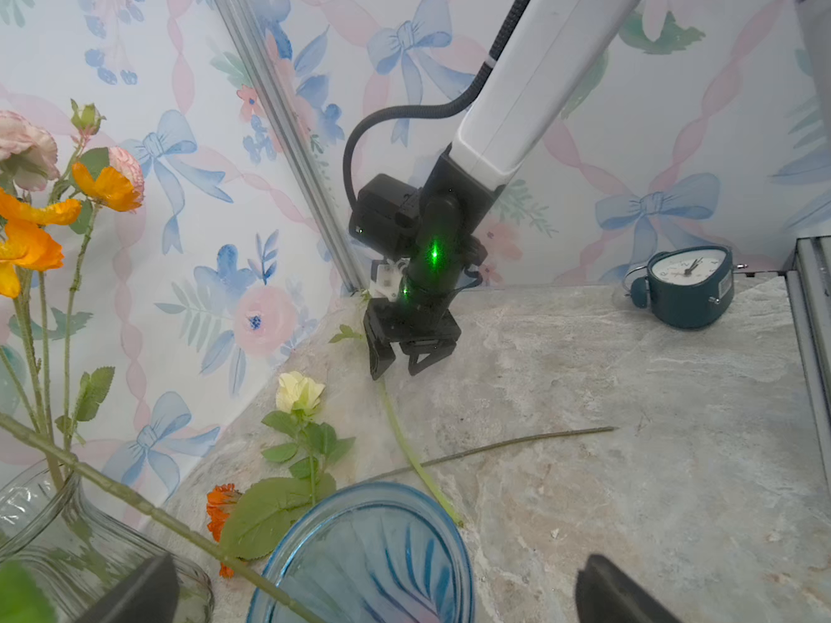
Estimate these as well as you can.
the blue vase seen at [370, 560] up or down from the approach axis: down
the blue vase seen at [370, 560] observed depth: 8 in
